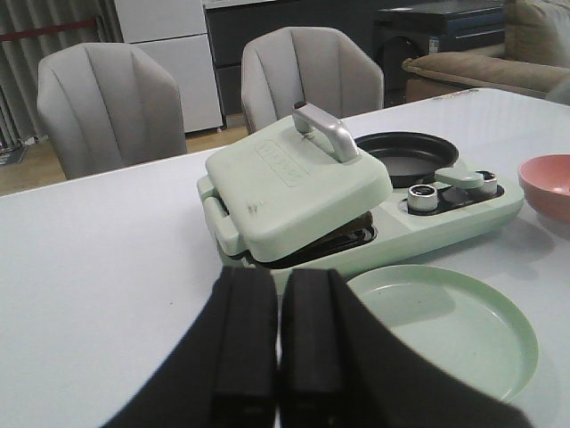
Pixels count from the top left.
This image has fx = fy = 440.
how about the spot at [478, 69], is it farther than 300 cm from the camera No.
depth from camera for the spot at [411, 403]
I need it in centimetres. Roughly 6.3 cm.
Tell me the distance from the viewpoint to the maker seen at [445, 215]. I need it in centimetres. Roughly 49.5 cm.
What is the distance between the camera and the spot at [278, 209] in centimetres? Roughly 44.5 cm.
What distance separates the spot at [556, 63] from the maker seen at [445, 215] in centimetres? Roughly 160.7 cm.
